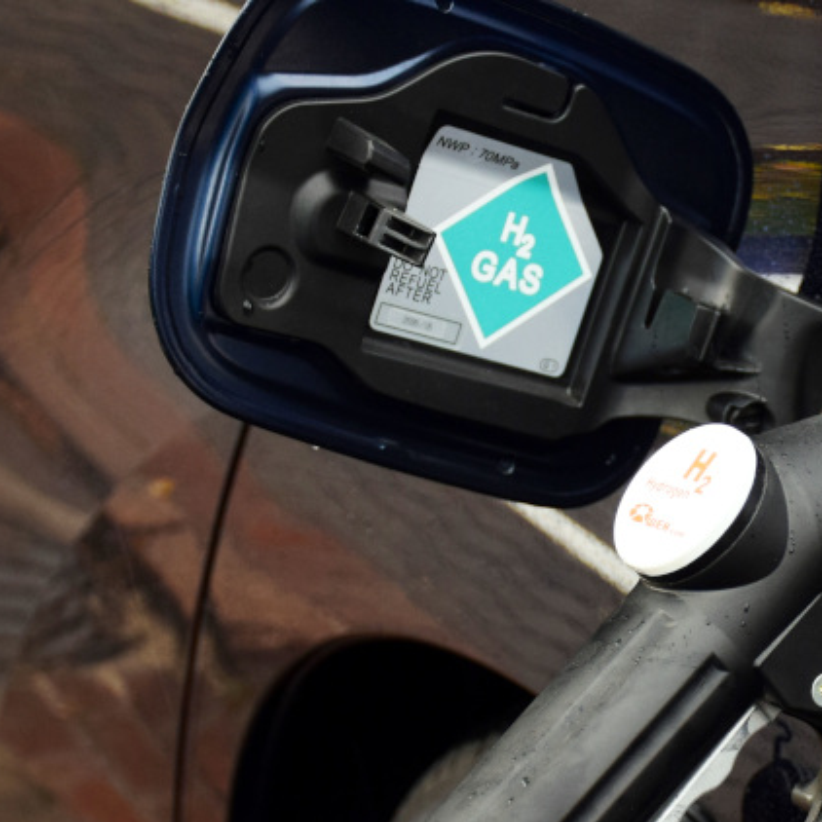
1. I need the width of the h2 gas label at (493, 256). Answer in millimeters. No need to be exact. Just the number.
76
